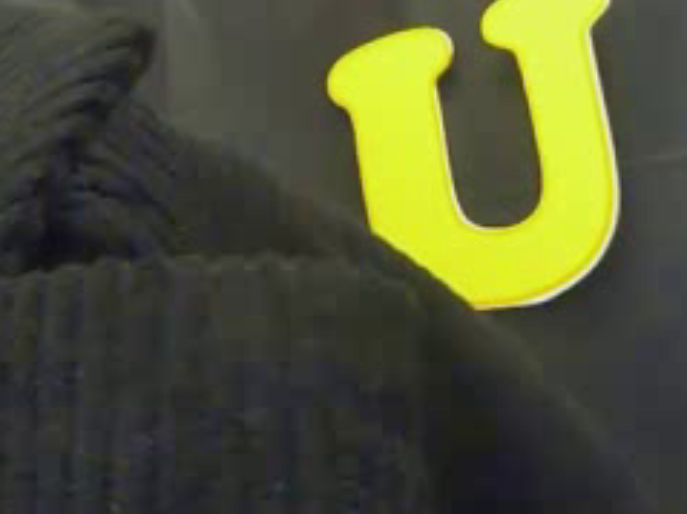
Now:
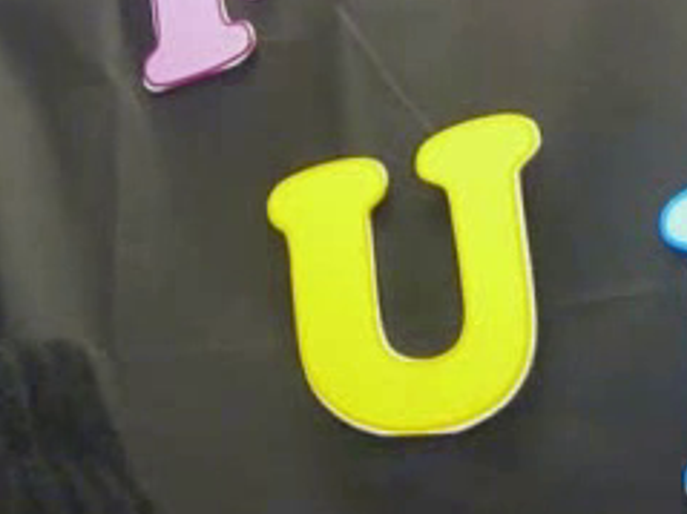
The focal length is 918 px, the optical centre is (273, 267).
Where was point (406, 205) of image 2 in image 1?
[474, 71]
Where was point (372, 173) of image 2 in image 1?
[435, 43]
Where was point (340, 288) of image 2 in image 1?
[410, 161]
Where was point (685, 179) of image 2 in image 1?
out of view
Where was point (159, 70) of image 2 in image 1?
out of view
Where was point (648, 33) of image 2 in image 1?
out of view
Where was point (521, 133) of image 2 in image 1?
out of view
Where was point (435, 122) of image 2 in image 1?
out of view
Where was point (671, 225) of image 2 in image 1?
out of view
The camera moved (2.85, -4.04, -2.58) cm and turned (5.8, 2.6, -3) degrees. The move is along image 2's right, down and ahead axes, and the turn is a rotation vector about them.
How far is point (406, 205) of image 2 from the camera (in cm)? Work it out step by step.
Match in image 1: (474, 71)
Lens distortion: too large to triangulate
Depth by eye ≈ 83.1 cm
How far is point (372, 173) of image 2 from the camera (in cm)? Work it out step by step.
Match in image 1: (435, 43)
Lens distortion: too large to triangulate
Depth by eye ≈ 85.8 cm
